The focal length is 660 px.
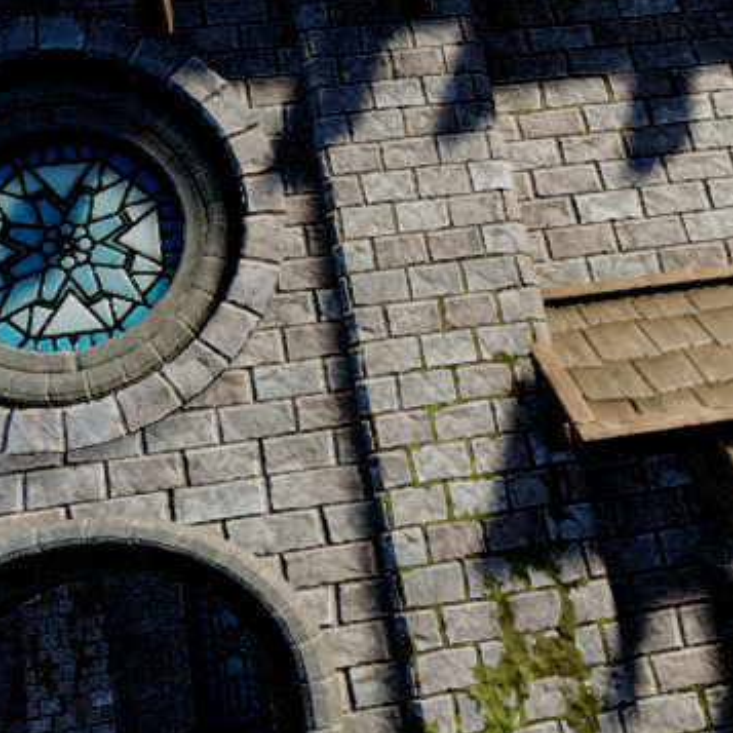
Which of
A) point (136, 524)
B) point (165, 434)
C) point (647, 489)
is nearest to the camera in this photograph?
point (136, 524)

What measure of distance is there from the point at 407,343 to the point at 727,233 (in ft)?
6.79

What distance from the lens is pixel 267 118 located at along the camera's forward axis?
377cm

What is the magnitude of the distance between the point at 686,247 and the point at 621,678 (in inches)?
94.0

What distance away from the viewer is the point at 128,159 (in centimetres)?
389

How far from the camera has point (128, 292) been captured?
3.64 m

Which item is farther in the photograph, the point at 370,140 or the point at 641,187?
the point at 641,187

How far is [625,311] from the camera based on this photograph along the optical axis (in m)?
3.63

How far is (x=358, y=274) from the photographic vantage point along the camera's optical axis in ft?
11.2

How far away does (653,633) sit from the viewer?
3.21 meters

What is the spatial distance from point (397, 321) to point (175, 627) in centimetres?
614

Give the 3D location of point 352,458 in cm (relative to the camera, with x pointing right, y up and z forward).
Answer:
(-8, -47, 323)

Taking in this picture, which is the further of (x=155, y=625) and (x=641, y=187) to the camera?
(x=155, y=625)

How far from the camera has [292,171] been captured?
3.68 m

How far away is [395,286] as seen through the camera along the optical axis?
3409mm

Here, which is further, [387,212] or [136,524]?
[387,212]

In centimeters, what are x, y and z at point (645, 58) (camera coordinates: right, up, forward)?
(169, 186, 426)

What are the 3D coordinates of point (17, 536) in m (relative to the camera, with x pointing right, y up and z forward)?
(-1.57, -0.77, 2.84)

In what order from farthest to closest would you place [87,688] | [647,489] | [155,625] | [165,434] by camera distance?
1. [155,625]
2. [87,688]
3. [647,489]
4. [165,434]

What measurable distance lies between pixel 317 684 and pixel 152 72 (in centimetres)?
332

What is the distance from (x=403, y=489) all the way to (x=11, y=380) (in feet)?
6.73

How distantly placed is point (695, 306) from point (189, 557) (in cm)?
292

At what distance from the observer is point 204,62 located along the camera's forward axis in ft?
12.6
